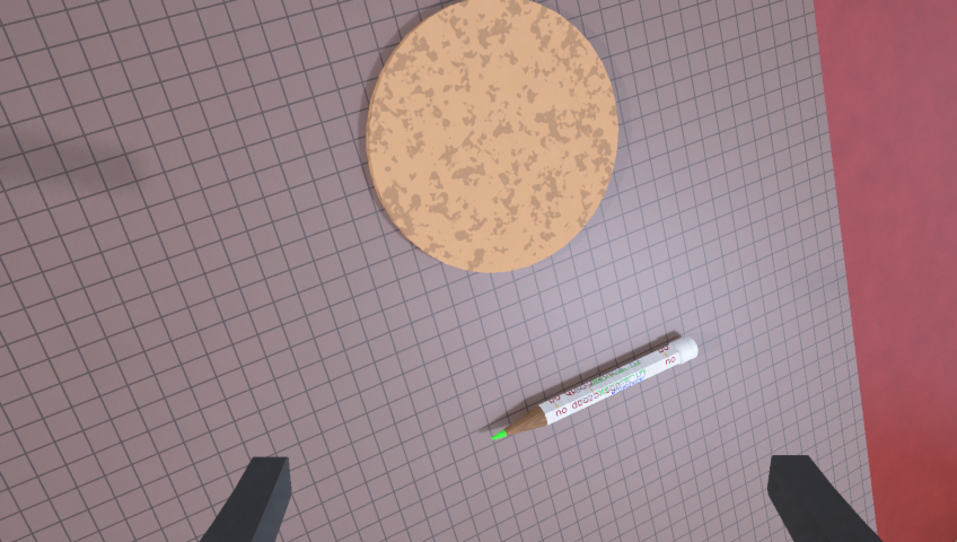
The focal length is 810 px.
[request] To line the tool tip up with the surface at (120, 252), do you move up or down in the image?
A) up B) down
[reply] A)
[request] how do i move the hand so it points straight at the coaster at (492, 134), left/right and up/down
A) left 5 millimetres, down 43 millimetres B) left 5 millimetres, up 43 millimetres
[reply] B)
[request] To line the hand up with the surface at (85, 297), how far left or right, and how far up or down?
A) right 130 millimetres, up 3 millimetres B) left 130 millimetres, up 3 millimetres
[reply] B)
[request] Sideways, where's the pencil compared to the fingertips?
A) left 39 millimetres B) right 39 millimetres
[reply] B)
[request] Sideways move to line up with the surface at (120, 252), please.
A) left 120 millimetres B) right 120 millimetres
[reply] A)
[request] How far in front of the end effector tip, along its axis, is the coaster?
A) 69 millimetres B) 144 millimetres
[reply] B)
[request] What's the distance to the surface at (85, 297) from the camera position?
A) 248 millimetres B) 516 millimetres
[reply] A)
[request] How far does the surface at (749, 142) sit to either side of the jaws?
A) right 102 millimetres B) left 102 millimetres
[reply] A)
